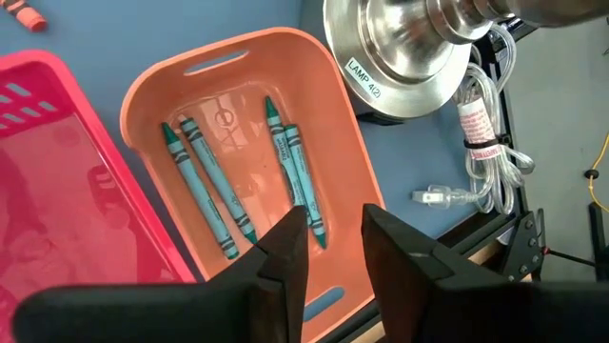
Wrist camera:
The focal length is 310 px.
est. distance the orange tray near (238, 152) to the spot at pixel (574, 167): 230.9 cm
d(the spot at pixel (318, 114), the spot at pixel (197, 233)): 10.1 cm
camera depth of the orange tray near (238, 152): 19.8 cm
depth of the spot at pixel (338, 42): 18.5 cm
